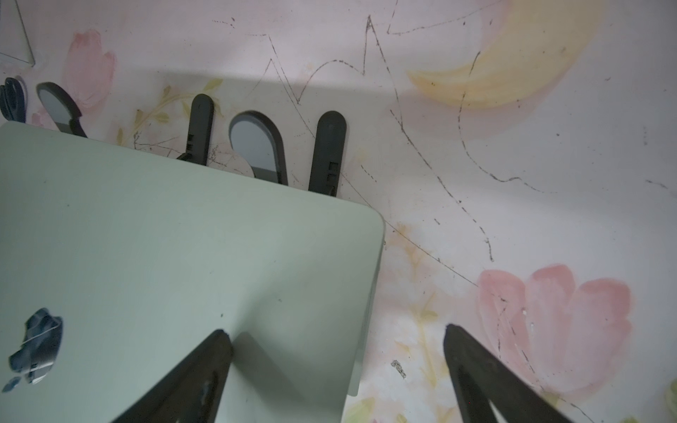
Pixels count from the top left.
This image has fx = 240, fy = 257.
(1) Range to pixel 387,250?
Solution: 22.7 centimeters
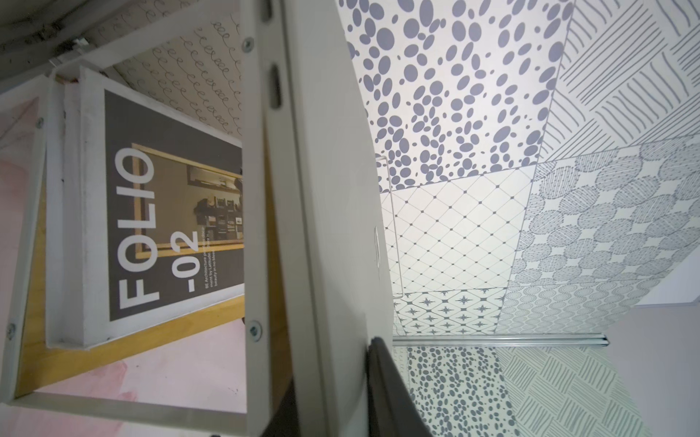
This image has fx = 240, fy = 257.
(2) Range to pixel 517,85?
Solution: 34.2 centimeters
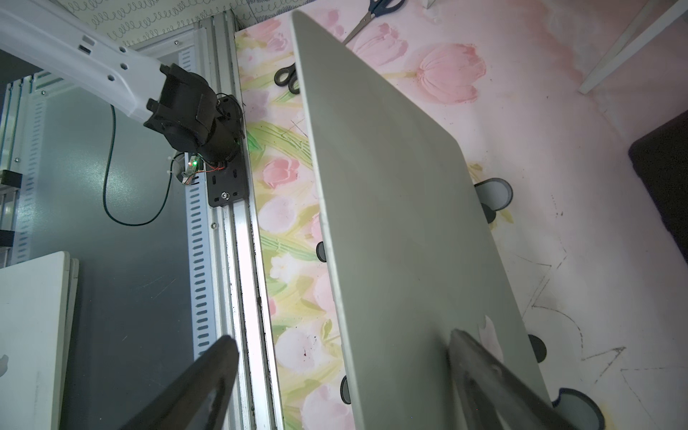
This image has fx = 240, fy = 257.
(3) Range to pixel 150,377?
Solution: 37.2 centimeters
